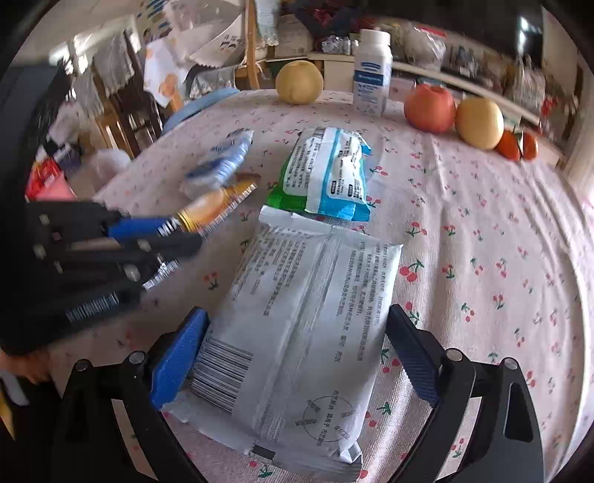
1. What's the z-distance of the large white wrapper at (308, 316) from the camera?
The camera is 9.8 cm from the large white wrapper at (308, 316).
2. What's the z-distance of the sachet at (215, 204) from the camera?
The camera is 16.0 cm from the sachet at (215, 204).
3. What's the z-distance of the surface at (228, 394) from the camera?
The camera is 7.9 cm from the surface at (228, 394).
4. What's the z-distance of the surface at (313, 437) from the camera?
The camera is 6.6 cm from the surface at (313, 437).
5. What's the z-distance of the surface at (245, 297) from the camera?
The camera is 10.8 cm from the surface at (245, 297).
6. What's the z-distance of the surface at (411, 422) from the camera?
The camera is 7.8 cm from the surface at (411, 422).
